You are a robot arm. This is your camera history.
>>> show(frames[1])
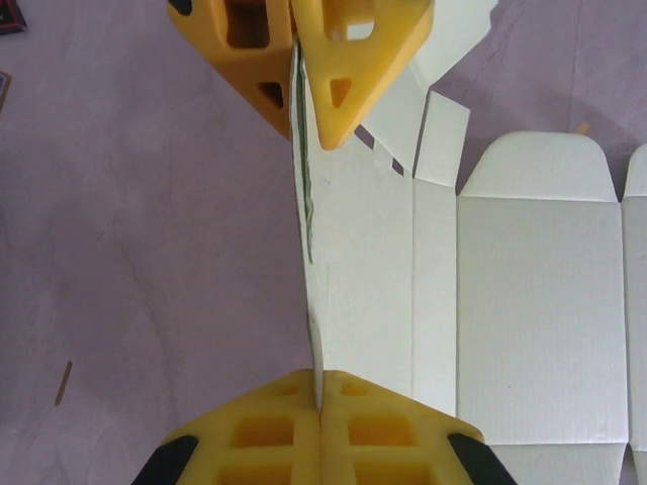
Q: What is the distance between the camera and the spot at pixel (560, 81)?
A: Close to 25.4 cm.
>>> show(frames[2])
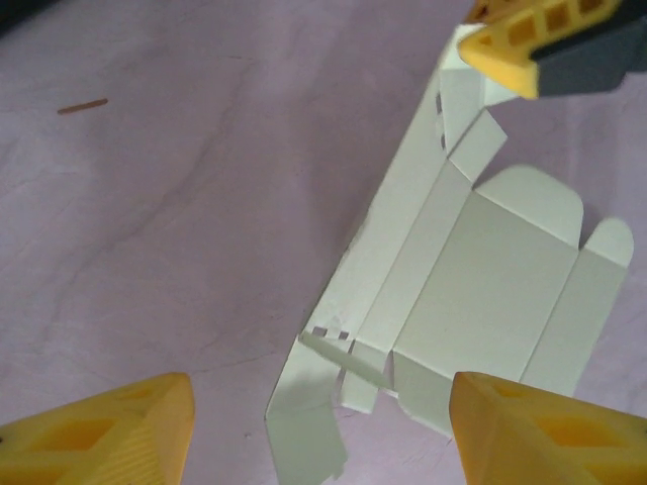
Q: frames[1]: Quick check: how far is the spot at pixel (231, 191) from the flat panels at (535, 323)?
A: That's roughly 22.8 cm.
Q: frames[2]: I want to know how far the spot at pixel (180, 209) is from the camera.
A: Depth: 31.3 cm.
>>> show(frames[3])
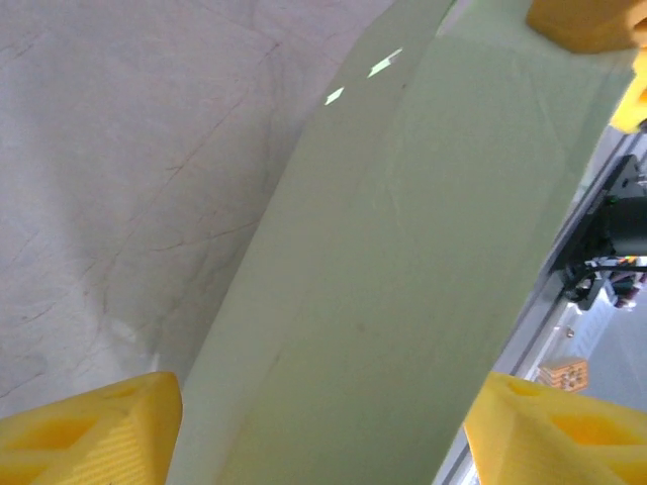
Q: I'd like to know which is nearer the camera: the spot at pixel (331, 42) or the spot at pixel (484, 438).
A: I'd say the spot at pixel (484, 438).
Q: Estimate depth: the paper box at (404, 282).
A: That's 7.8 cm.
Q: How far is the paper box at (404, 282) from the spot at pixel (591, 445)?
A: Close to 3.9 cm.
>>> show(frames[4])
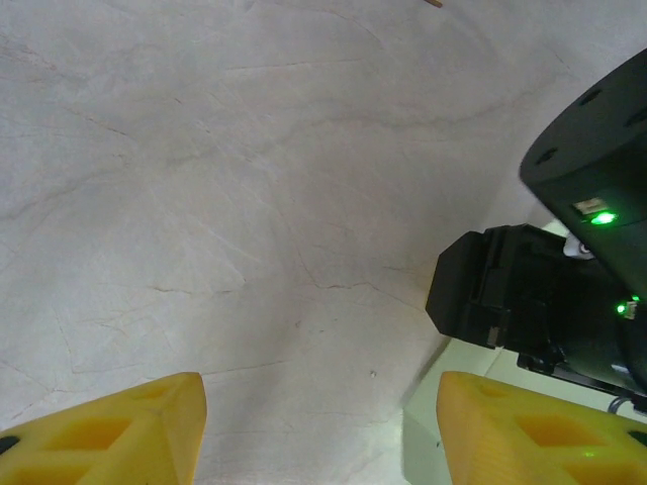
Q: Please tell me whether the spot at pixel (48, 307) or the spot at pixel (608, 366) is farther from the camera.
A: Probably the spot at pixel (48, 307).
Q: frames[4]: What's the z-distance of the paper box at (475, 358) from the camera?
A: Somewhere near 28.1 cm.
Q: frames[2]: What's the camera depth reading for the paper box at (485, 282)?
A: Approximately 31.8 cm.
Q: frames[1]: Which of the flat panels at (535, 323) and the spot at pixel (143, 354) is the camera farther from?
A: Farther: the spot at pixel (143, 354)
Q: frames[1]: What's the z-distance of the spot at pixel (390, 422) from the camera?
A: The spot at pixel (390, 422) sits about 7.1 cm away.
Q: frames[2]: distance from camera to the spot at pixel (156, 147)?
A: About 31.9 cm from the camera.
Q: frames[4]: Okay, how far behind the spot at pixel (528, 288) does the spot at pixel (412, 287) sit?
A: Roughly 9.4 cm farther from the camera.
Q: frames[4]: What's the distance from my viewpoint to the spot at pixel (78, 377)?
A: 22.7 cm or so.
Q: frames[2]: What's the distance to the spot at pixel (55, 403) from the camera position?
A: Its depth is about 28.5 cm.
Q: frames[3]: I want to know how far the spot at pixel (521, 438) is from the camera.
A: Depth: 6.9 cm.
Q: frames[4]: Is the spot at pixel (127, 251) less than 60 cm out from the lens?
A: yes
